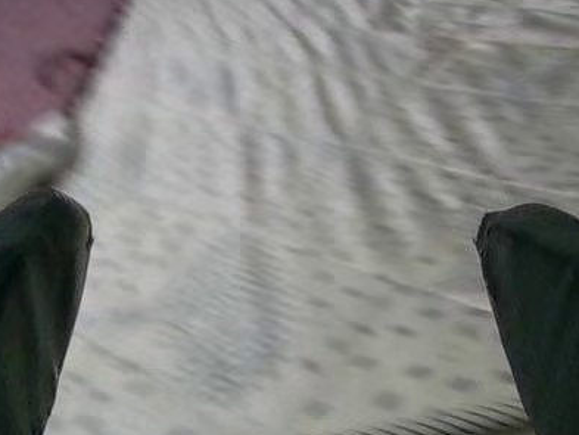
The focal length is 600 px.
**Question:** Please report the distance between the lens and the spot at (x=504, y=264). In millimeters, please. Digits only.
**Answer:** 96

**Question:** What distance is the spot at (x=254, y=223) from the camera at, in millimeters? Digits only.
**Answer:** 339

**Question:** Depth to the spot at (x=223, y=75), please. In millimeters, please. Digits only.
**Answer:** 523

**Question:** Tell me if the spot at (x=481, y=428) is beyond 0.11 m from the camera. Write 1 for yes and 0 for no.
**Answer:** 1

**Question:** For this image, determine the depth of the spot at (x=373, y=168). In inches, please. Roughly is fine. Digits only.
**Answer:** 15

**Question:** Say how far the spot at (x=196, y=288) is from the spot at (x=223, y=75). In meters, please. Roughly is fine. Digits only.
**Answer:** 0.28

